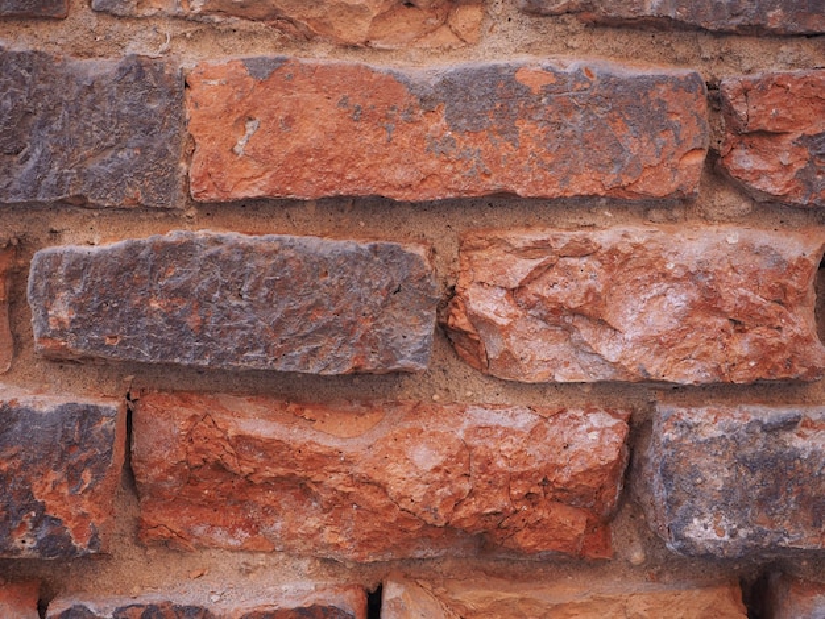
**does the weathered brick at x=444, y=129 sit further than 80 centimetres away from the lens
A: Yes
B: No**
B

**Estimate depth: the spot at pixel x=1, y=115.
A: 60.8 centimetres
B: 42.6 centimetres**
A

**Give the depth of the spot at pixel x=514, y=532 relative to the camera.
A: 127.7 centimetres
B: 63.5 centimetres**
B

